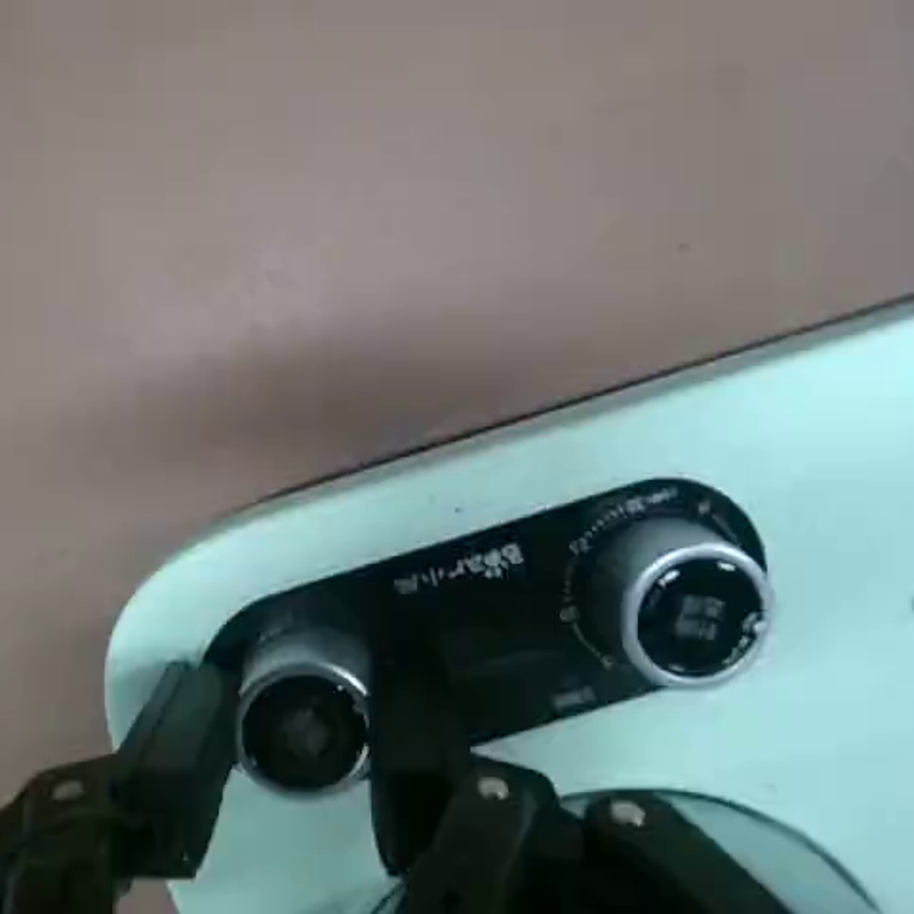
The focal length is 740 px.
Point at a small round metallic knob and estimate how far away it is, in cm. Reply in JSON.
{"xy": [680, 598], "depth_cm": 14.9}
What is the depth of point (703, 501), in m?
0.166
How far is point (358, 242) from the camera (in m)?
0.210
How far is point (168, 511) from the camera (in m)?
0.220
